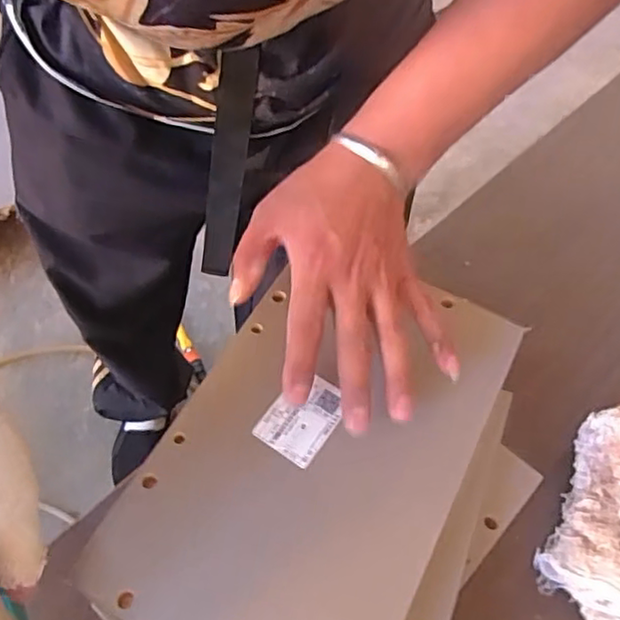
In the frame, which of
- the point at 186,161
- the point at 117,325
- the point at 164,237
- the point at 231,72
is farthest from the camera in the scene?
the point at 117,325

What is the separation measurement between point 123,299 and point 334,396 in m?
0.455

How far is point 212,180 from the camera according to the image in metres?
0.581

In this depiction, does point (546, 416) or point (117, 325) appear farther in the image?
point (117, 325)

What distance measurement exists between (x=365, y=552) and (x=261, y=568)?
2.39 inches

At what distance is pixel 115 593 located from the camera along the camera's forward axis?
12.78 inches

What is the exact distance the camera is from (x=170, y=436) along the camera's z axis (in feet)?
1.253

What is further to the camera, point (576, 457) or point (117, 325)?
point (117, 325)

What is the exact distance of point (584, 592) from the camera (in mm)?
383

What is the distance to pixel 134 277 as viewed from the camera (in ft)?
2.353

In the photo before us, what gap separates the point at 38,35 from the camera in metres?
0.493

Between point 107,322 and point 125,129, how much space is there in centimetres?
29.6

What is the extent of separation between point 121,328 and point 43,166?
0.819 feet

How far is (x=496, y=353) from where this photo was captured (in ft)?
1.473

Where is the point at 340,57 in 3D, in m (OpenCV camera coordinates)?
(0.022, -0.208, 0.538)

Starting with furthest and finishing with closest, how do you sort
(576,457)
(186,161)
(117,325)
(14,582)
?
(117,325) → (186,161) → (576,457) → (14,582)

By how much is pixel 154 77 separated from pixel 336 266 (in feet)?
0.832

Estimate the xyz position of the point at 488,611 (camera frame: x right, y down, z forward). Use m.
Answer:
(0.109, 0.188, 0.399)

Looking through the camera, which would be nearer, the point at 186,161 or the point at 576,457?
the point at 576,457

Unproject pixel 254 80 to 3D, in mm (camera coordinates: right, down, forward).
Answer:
(-48, -189, 528)

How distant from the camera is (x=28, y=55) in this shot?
0.509 meters

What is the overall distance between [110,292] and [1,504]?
19.88 inches

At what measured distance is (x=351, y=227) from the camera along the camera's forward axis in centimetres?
40.5
